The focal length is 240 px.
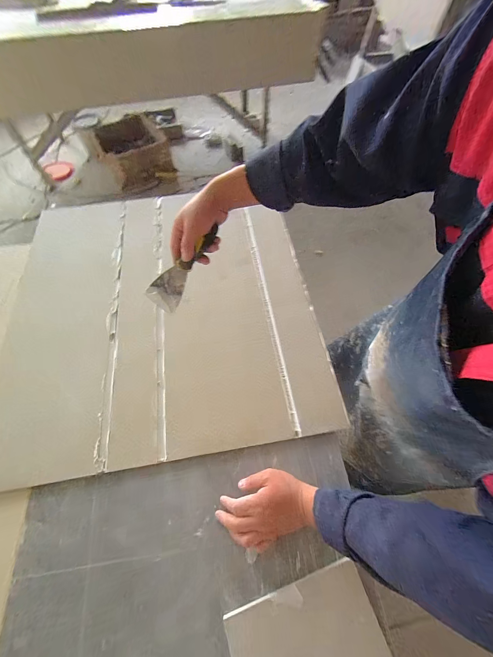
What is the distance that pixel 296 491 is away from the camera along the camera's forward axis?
410 mm

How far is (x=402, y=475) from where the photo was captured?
0.523 m

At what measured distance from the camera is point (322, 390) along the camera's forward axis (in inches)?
31.20

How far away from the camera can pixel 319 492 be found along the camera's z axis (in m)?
0.385

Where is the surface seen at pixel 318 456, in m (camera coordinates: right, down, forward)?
(0.145, 0.260, 0.494)

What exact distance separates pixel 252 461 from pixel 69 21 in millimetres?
2273

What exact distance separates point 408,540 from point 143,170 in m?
2.801

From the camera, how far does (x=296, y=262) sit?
2.293ft

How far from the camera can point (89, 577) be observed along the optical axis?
409 mm

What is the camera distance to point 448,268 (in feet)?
0.711

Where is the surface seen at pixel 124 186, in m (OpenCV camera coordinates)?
(-1.123, -1.315, 2.252)

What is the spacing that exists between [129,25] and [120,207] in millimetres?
1657

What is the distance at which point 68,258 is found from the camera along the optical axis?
713 millimetres

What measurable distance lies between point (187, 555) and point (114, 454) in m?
0.221

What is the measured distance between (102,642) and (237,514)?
27.1 cm

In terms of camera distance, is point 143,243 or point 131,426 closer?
point 131,426

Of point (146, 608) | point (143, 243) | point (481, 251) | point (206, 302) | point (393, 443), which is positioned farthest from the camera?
point (143, 243)

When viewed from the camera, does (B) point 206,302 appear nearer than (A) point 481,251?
No

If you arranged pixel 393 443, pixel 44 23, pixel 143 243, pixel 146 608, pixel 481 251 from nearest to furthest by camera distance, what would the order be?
pixel 481 251, pixel 146 608, pixel 393 443, pixel 143 243, pixel 44 23

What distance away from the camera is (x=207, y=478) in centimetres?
46.8

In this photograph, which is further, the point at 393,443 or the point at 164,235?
the point at 164,235

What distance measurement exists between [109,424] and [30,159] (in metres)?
2.550

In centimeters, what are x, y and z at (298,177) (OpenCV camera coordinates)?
(8.0, -23.1, 37.3)
